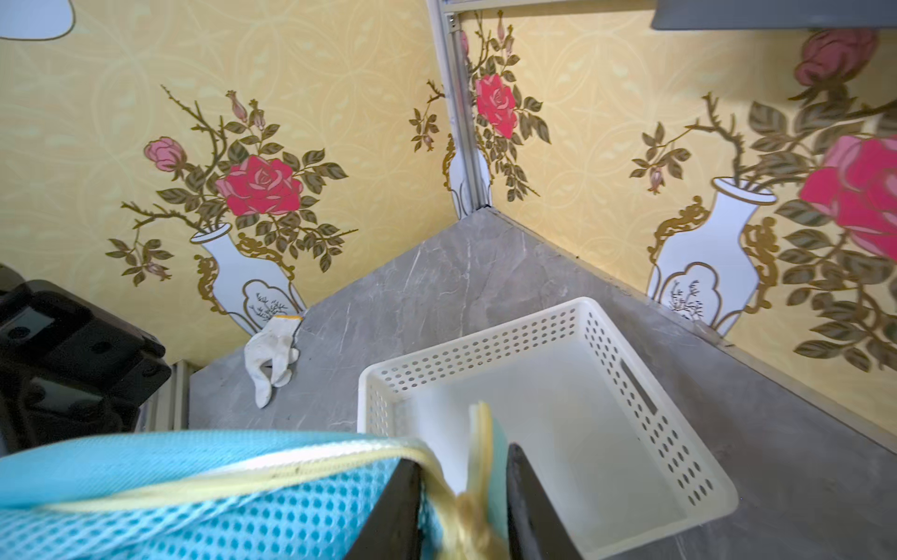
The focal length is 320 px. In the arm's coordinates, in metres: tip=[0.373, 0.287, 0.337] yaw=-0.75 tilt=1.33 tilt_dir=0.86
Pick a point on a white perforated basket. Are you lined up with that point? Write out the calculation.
White perforated basket: at (485, 339)
Spot straight below the gripper: (461, 465)
Offset right in the image ~ -0.002 m
Offset up in the image ~ 0.258 m
Image right, in the arm's axes = (cos(yaw), sin(yaw)) = (cos(-0.75), sin(-0.75)) = (0.732, -0.682)
Image up, in the arm's axes = (-sin(yaw), cos(yaw)) = (0.682, 0.732)
Move = offset right * image right + offset up * image up = -0.002 * (0.732, -0.682) + 0.258 * (0.682, 0.732) = (0.174, 0.190) m
New position = tip + move = (0.373, 0.287) + (0.174, 0.190) = (0.547, 0.477) m
Distance to move = sqrt(0.174**2 + 0.190**2) = 0.258 m
Lined up (within 0.02 m)? 0.258 >= 0.02, so no
